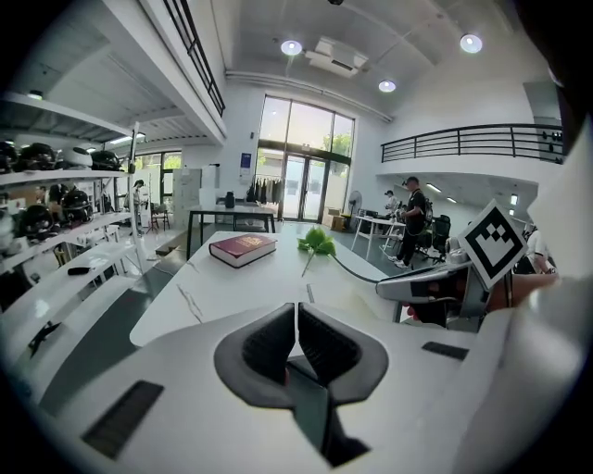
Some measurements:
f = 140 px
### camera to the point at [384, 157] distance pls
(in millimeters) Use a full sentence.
The camera sees the point at [384, 157] at a depth of 4776 mm.

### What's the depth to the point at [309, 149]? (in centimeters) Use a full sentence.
Looking through the camera, the point at [309, 149] is about 452.9 cm away.

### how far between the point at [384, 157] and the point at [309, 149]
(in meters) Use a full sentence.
Between the point at [384, 157] and the point at [309, 149], the distance is 3.147 m.

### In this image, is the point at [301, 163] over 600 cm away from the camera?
no

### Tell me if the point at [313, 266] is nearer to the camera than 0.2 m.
no

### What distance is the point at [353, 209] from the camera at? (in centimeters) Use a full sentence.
The range from the camera to the point at [353, 209] is 486.4 cm.

